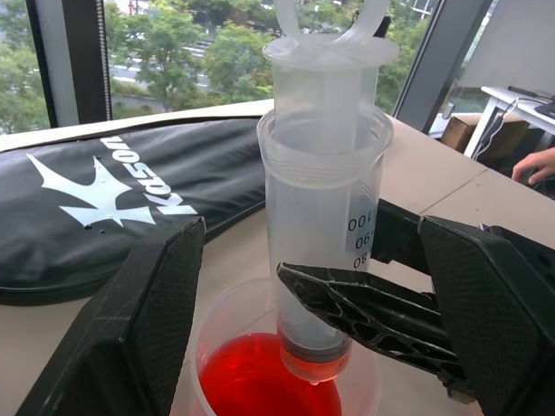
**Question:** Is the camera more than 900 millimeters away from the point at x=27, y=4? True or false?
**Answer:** false

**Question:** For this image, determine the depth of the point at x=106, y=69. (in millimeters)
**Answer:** About 656 millimeters from the camera.

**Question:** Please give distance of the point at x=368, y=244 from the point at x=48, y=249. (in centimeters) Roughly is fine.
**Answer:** About 26 centimeters, straight-line.

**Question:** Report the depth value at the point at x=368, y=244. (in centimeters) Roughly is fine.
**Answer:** Looks like 14 centimeters.

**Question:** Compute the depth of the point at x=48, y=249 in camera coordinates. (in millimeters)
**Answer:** About 281 millimeters.

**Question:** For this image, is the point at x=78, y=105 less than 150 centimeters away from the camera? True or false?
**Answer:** true

